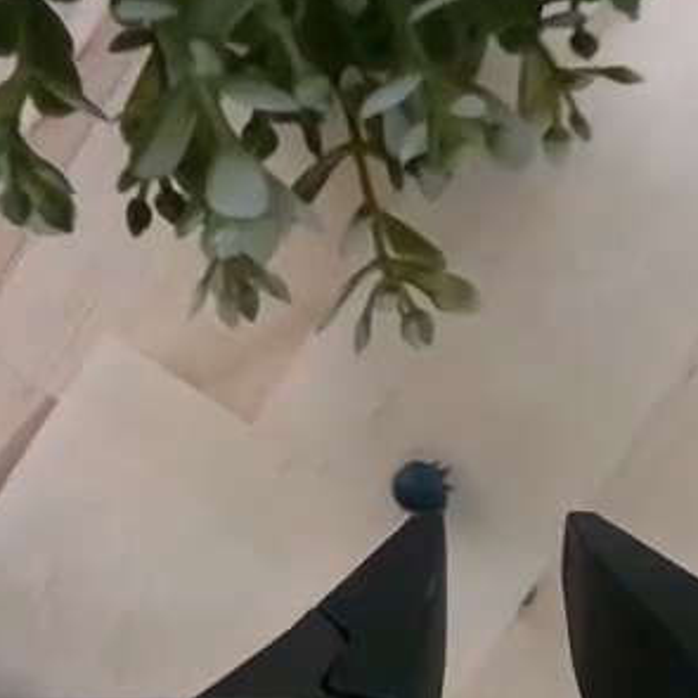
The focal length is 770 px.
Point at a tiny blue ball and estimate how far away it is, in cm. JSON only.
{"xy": [422, 486], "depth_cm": 20.6}
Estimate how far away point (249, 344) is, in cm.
20.3
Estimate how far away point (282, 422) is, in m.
0.205
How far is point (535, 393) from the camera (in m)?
0.210
